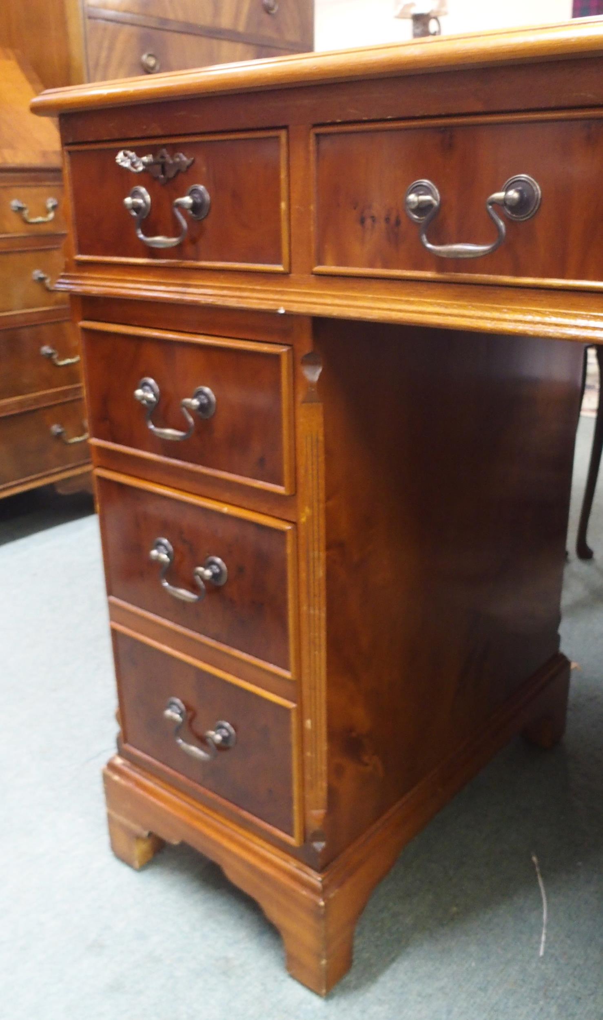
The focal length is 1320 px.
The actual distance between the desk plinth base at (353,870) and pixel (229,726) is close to 0.20 m.
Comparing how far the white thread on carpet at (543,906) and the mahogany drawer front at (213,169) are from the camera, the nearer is the mahogany drawer front.
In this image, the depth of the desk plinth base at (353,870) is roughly 1.38 m.
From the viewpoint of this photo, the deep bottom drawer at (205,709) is 1.42 m away.
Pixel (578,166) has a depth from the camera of 1.02 m.
